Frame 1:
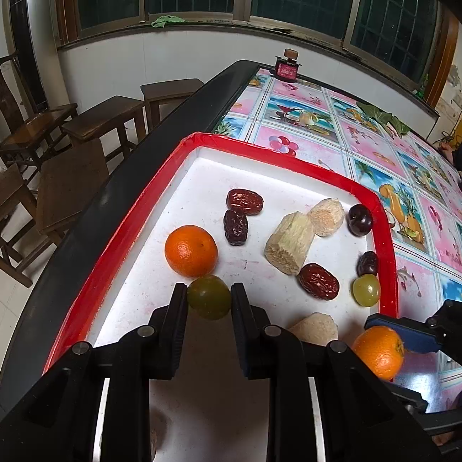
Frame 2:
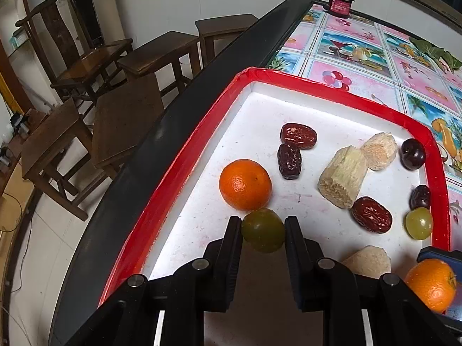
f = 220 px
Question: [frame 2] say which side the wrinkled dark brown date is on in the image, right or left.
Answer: Right

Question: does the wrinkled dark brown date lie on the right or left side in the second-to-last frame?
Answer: Right

